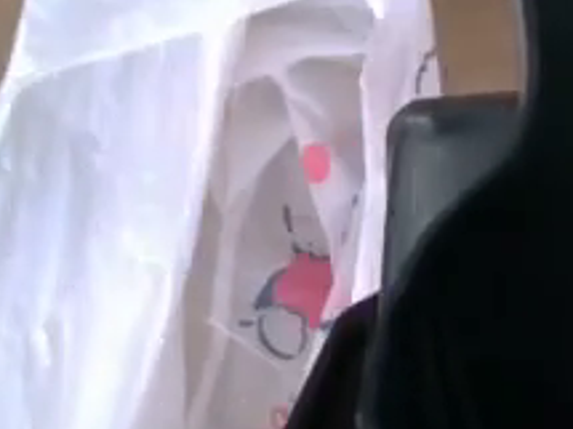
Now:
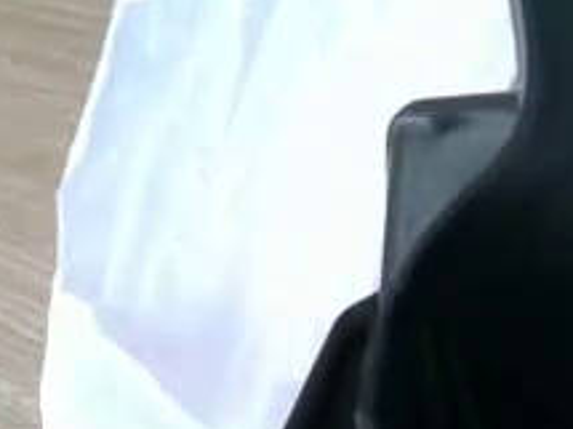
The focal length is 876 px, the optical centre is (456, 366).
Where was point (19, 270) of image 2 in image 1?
out of view
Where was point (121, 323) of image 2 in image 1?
out of view
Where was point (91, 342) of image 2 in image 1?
out of view
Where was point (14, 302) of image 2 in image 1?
out of view
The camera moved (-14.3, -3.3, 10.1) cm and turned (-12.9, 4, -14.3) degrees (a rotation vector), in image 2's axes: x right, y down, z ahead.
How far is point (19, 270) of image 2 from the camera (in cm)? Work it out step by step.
Same point in image 1: out of view, so can't triangulate
Estimated depth ≈ 32.3 cm
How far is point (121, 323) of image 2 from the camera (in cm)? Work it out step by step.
Same point in image 1: out of view, so can't triangulate
Estimated depth ≈ 21.4 cm
